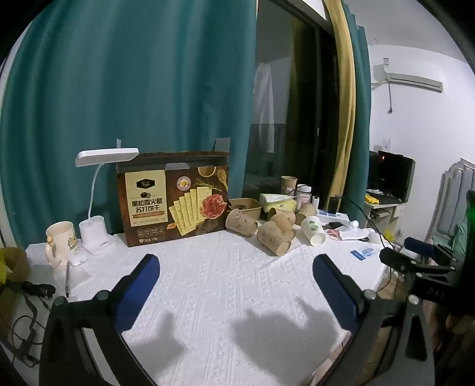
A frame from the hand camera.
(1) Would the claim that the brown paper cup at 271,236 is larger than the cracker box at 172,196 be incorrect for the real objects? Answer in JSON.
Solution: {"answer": "yes"}
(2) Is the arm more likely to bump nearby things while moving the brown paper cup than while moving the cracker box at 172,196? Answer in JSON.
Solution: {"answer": "no"}
